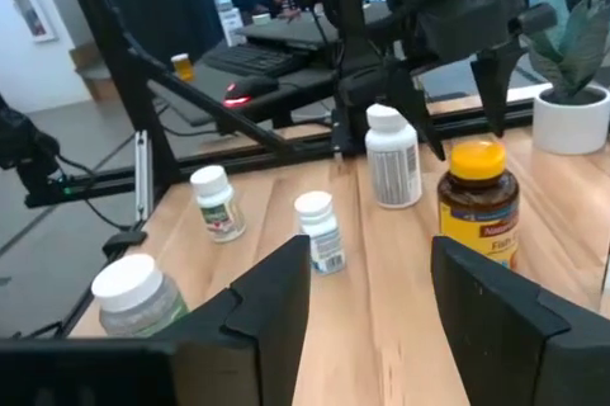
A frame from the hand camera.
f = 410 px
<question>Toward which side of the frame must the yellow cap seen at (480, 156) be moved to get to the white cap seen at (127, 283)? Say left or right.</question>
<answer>left</answer>
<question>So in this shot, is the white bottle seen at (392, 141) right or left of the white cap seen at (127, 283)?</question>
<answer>right</answer>
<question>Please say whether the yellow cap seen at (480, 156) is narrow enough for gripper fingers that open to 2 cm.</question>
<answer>no</answer>
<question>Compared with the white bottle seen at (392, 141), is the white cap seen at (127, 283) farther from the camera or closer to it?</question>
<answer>closer</answer>
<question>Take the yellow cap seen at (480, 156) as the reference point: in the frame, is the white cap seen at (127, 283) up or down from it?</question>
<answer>down</answer>
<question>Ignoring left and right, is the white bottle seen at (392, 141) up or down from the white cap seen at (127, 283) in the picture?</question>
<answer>up</answer>
